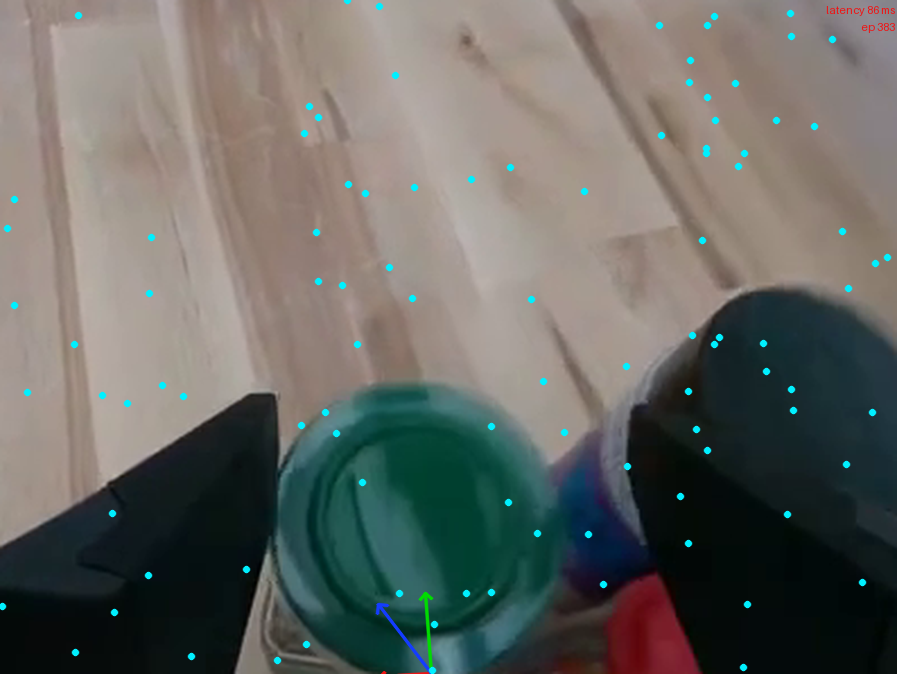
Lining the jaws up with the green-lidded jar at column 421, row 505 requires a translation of 5 mm to the left and 12 mm down.
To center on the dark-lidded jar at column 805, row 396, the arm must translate right.
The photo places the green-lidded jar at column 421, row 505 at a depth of 112 mm.
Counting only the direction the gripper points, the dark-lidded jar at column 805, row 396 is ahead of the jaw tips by 15 mm.
